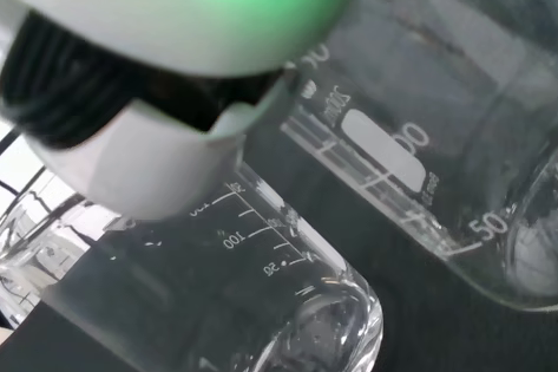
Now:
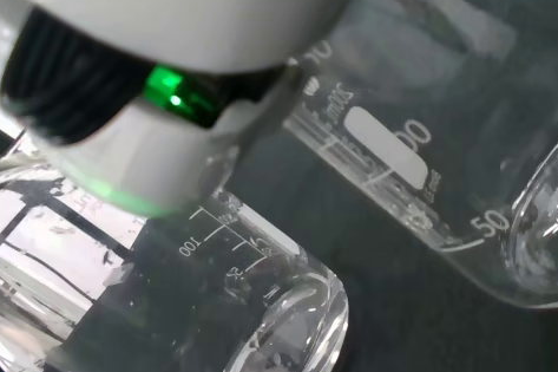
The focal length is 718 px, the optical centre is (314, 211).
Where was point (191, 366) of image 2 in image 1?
[229, 360]
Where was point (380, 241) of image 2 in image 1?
[414, 255]
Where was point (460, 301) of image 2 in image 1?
[501, 340]
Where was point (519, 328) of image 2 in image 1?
out of view
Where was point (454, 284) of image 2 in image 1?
[495, 320]
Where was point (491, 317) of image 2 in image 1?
[533, 363]
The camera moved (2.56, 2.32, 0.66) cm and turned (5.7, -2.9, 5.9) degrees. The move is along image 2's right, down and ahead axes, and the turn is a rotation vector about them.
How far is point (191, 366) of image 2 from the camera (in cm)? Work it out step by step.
Match in image 1: (229, 360)
Lens distortion: small
With the camera's turn undone = (229, 360) rotated by (-5.7, 2.9, -5.9) degrees = (284, 442)
Shift in x = 284 - 191 = 93 px
Pixels from centre = 284 - 314 = -30 px
Depth = (focal length * move right - pixels from centre * move ahead) / shift = (718 * 2.56 - (-30) * 0.66) / 93 = (1838.08 - (-19.8)) / 93 = 1857.88 / 93 = 20.0 cm
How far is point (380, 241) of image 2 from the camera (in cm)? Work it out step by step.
Match in image 1: (414, 255)
Lens distortion: small
With the camera's turn undone = (414, 255) rotated by (-5.7, 2.9, -5.9) degrees = (460, 315)
Shift in x = 460 - 380 = 80 px
Pixels from centre = 460 - 314 = 146 px
Depth = (focal length * move right - pixels from centre * move ahead) / shift = (718 * 2.56 - 146 * 0.66) / 80 = (1838.08 - 96.36) / 80 = 1741.72 / 80 = 21.8 cm
